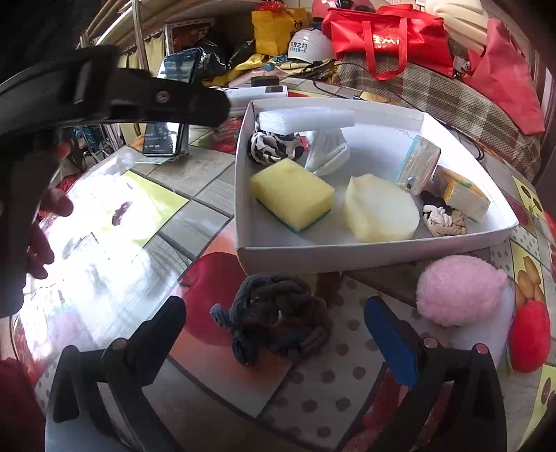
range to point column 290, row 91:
17.1 in.
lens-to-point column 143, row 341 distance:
2.6 in.
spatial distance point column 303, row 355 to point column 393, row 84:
27.9 in.
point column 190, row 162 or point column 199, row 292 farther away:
Point column 190, row 162.
